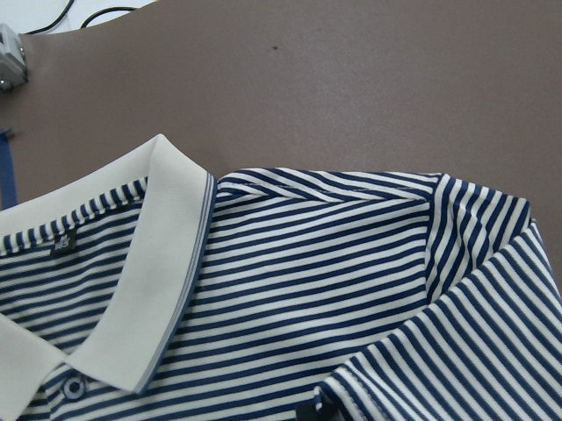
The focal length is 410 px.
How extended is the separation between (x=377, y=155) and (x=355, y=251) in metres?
0.057

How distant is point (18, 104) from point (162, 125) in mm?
106

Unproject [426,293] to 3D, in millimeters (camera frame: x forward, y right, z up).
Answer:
(190, 67, -39)

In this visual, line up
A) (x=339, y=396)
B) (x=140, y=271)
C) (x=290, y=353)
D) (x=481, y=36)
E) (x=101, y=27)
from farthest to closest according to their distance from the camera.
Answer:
(x=101, y=27) → (x=481, y=36) → (x=140, y=271) → (x=290, y=353) → (x=339, y=396)

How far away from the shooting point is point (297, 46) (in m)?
0.257

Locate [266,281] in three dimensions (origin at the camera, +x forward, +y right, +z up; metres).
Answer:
(0.206, -0.008, -0.037)

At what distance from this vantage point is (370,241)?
0.672ft

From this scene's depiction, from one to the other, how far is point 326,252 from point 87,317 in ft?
0.433

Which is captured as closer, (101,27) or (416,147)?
(416,147)

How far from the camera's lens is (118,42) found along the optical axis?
0.278 m

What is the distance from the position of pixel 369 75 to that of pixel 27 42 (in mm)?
235

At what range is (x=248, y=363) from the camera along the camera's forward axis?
0.640ft

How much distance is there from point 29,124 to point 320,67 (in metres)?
0.193

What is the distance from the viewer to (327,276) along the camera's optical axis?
0.665ft

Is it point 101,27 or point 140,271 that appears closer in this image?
point 140,271

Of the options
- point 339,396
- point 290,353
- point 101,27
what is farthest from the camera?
point 101,27

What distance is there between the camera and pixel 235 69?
0.258 metres

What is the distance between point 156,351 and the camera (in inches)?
7.81

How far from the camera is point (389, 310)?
19.3cm

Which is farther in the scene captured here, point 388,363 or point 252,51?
point 252,51

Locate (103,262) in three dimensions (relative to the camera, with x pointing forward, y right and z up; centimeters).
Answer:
(22.6, -9.9, -3.0)

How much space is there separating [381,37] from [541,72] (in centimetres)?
9.2

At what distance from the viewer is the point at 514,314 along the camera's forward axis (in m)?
0.172
